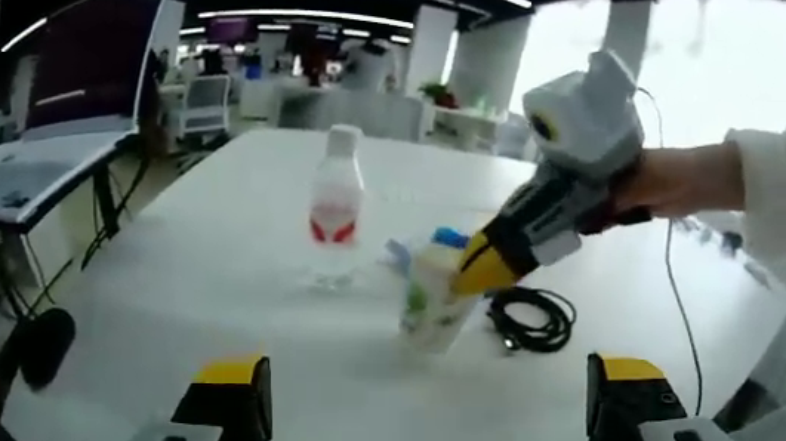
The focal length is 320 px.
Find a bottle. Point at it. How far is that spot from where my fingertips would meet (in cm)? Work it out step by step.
Where the fingertips would meet: at (413, 347), depth ≈ 12.4 cm
Bottle: at (338, 181), depth ≈ 28.8 cm
Ahead = object depth - fingertip depth = 28.8 - 12.4 = 16.4 cm
Right of the fingertips ≈ -7.5 cm
Down from the fingertips ≈ -9.3 cm
Total distance = √(ahead² + right² + down²) = √(16.4² + (-7.5)² + (-9.3)²) = 20.3 cm
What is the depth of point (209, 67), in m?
2.160
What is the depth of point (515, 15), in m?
3.994
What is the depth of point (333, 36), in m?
2.845
